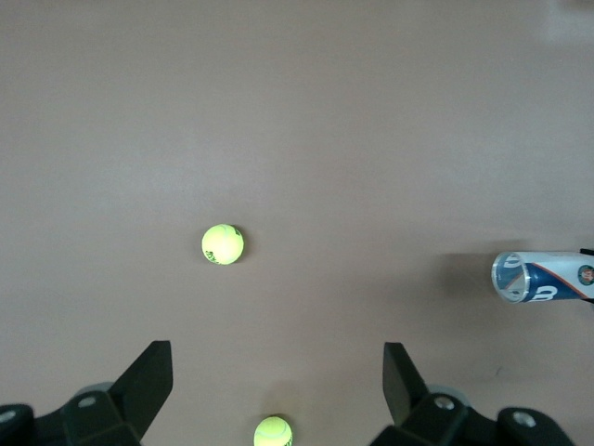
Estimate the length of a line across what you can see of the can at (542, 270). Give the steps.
Actual size ≈ 7.7 cm
Edges: (542, 252), (542, 300)
Apparent size = 300 - 252 = 48 px
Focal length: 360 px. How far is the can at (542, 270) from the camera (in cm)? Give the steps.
Distance from the camera = focal length · actual size / apparent size = 360 · 7.7 / 48 = 57.8 cm
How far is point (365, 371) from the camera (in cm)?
65.3
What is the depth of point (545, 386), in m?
0.65
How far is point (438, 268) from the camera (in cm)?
63.7
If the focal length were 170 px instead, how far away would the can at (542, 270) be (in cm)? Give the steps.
Distance from the camera = focal length · actual size / apparent size = 170 · 7.7 / 48 = 27.3 cm
